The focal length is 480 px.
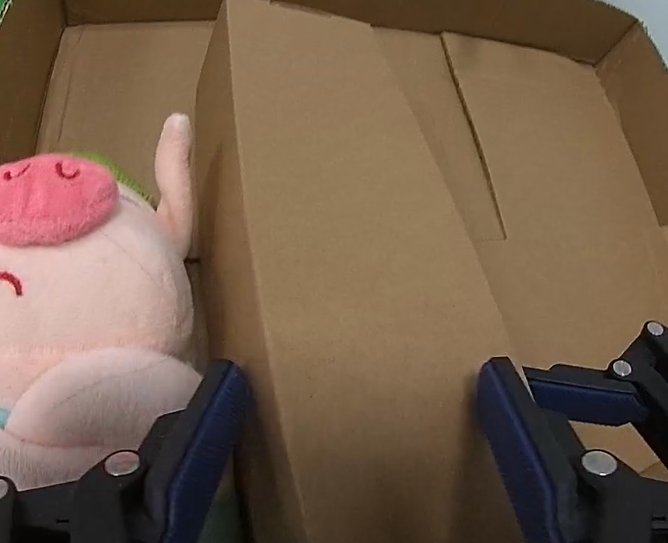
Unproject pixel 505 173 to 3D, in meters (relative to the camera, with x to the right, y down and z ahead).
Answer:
(0.109, -0.061, 0.288)

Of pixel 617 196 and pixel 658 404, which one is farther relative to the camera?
pixel 617 196

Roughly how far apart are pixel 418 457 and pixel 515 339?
5.76 inches

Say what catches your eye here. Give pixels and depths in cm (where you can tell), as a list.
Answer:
- pink pig plush (59, 295)
- long closed cardboard box (354, 312): 13.5 cm
- big open cardboard carton (634, 47): 33.2 cm

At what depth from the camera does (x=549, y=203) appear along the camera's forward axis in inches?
11.39

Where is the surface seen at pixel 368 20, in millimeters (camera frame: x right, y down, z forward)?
(22, -174, 304)

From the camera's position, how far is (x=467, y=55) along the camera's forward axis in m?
0.318

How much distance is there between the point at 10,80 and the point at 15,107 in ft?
0.051

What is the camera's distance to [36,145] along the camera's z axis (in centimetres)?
23.2

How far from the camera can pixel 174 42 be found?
273mm

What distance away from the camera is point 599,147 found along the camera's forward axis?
0.327m

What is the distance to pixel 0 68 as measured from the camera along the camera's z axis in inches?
7.25

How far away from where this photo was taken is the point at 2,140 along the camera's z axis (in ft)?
0.637

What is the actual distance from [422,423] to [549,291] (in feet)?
0.575

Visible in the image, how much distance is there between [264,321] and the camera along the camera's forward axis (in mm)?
125

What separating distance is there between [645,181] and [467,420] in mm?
330

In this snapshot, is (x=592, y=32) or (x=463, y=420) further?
(x=592, y=32)

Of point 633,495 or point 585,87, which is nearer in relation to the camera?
point 633,495
